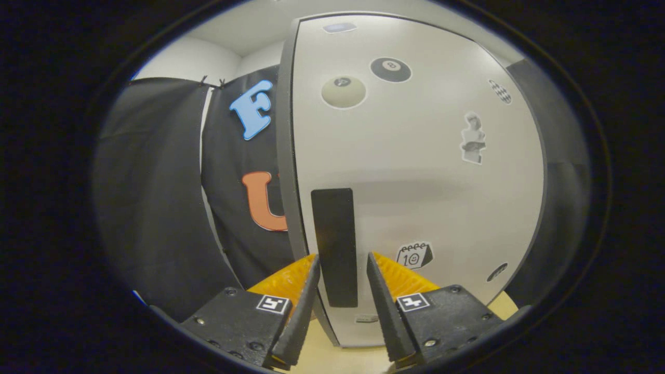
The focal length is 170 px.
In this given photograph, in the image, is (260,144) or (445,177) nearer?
(445,177)

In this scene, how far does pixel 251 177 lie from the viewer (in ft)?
2.523

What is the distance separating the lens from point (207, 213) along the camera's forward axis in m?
0.741

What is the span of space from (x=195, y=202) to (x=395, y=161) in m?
1.005

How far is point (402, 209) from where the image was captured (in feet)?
0.473

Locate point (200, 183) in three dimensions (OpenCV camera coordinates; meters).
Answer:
(-0.796, -0.036, 0.730)

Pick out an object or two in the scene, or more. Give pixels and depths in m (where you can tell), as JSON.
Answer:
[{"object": "black eight-ball", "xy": [390, 68]}, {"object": "cream ball", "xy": [343, 92]}, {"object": "white sticker-covered cabinet door", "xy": [415, 171], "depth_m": 0.140}, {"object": "black vertical handle", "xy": [335, 244]}]

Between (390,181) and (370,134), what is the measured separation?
52 mm

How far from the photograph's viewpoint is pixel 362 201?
0.483 feet

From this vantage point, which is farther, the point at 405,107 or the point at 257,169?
the point at 257,169

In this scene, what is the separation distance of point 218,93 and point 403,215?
1404 millimetres

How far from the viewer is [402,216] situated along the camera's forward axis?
0.145 meters

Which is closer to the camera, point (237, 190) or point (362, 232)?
point (362, 232)

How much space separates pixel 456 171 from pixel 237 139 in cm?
97.1

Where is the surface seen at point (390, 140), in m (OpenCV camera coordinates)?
(0.048, -0.050, 0.139)

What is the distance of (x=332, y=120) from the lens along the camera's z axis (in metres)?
0.143

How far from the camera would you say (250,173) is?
2.513ft

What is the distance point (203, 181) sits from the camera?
782 mm
